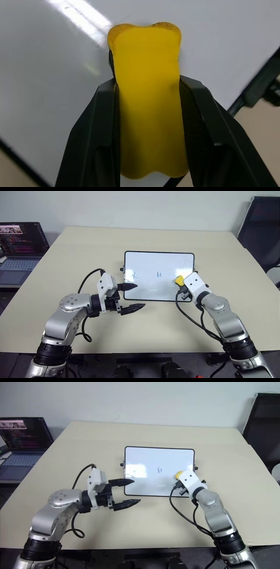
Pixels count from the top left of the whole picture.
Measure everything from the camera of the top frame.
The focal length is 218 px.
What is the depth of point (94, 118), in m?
0.070
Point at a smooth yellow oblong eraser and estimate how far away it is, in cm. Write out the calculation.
Position in the image: (146, 99)
Opposite edges: (143, 26), (151, 172)
Apparent size = √((151 − 143)² + (172 − 26)²) = 146 px
Real size ≈ 6.2 cm
Depth = focal length × real size ÷ apparent size = 218 × 6.2 ÷ 146 = 9.3 cm
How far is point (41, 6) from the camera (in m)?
0.129
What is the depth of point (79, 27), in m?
0.130
